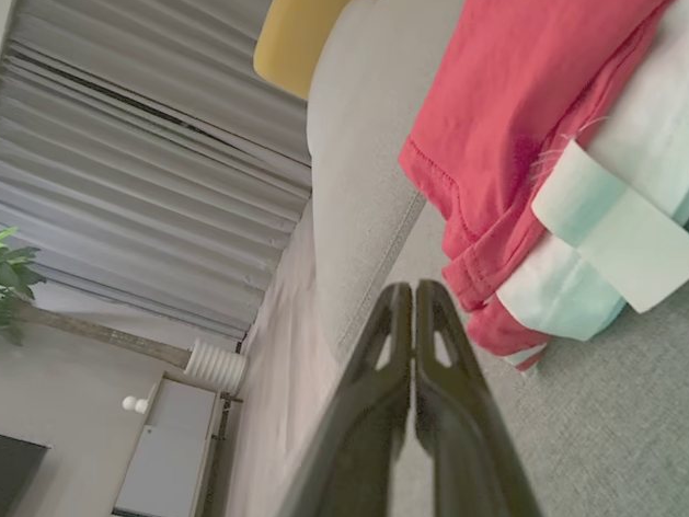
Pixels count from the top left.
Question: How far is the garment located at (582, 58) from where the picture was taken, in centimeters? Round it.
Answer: 16 centimeters

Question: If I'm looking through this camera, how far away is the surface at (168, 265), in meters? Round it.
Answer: 4.08 meters

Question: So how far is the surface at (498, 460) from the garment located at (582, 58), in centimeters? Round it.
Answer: 14 centimeters

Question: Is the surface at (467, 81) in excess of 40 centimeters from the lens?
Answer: no

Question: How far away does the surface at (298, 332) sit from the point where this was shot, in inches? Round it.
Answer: 101 inches

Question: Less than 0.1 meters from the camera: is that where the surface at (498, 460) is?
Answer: yes

